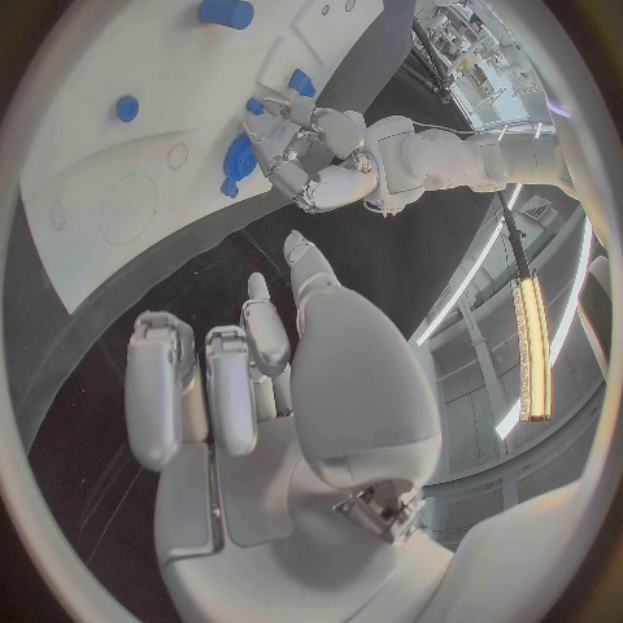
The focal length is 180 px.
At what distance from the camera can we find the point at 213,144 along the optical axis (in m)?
0.15

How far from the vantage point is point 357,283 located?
2.941 ft

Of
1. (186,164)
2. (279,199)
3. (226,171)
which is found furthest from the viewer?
(279,199)

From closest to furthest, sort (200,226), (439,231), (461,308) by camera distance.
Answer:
(200,226) → (439,231) → (461,308)

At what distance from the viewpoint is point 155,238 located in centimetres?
15.9

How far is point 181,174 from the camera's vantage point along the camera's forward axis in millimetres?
138

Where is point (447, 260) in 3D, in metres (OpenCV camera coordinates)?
(0.777, -0.220, 0.761)

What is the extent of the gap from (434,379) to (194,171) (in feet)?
9.12

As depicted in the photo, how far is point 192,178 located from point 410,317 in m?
1.14

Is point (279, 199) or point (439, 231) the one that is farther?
point (439, 231)

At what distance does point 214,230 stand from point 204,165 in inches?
5.27

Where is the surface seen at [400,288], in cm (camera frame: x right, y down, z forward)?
(53.1, -9.6, 89.5)

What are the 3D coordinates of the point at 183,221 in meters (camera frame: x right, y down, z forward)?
(-0.164, -0.096, 0.190)

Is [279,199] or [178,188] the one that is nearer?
[178,188]

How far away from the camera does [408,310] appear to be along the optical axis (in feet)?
3.11

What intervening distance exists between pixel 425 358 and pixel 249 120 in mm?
2578

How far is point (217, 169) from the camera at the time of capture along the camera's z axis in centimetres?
18.3

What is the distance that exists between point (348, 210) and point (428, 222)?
41.6cm

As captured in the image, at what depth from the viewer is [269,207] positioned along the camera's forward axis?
17.57 inches

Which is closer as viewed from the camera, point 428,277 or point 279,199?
point 279,199

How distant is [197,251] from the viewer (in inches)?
10.80

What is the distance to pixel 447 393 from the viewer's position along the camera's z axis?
5.989 ft

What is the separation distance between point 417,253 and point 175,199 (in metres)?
0.98
